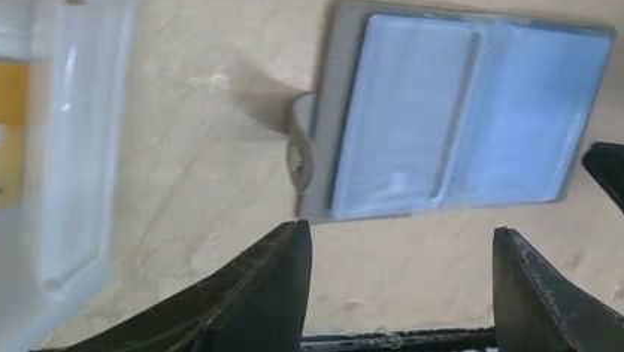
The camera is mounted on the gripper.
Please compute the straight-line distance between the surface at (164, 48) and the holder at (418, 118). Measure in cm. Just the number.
11.0
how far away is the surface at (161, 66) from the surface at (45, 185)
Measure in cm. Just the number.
6.2
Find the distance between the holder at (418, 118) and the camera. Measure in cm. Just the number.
28.3
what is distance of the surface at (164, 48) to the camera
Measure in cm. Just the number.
24.2
